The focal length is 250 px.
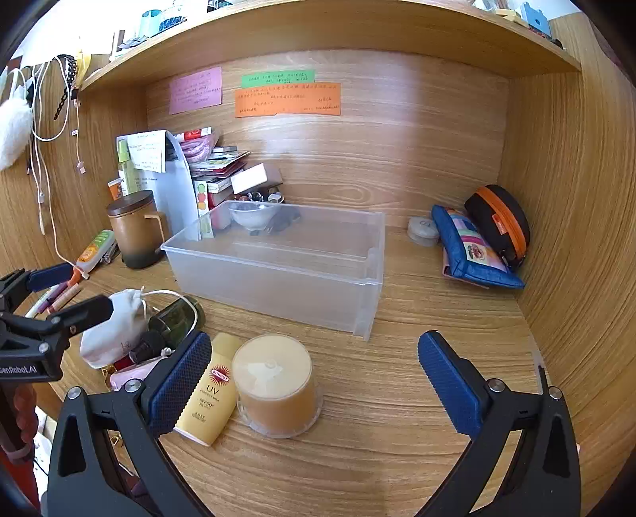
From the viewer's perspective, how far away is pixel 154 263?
0.36 metres

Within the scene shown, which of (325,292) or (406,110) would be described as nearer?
(325,292)

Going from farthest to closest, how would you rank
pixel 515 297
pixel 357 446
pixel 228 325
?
pixel 515 297, pixel 228 325, pixel 357 446

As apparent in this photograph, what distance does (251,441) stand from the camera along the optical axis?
0.15 metres

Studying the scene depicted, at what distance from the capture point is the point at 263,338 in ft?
0.54

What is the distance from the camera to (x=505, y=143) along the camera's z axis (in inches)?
12.33

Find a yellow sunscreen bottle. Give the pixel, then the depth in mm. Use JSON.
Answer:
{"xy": [207, 394], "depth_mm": 163}

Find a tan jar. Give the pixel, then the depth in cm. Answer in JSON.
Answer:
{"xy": [274, 386], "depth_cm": 13.6}

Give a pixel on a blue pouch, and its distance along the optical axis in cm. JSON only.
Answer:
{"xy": [473, 250], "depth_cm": 28.6}

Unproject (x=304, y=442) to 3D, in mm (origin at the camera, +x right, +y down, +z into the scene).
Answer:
(-8, 140, 157)

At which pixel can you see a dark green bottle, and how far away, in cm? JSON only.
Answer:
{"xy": [175, 318], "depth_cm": 21.9}

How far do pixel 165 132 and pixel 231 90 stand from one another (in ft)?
0.62

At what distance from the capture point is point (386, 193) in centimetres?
44.2

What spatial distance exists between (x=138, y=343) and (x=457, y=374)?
22.4 cm

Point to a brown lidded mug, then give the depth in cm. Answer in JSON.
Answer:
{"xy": [135, 228], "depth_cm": 30.7}

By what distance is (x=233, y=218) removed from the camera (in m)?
0.41

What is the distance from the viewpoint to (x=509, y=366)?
7.71 inches

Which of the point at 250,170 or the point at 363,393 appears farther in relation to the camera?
the point at 250,170

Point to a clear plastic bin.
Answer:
[278, 274]

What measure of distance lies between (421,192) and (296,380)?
1.356 feet

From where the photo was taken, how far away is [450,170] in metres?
0.39

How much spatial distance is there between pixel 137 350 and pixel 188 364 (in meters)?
0.13

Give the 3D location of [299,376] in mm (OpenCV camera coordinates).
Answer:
(-9, 70, 142)
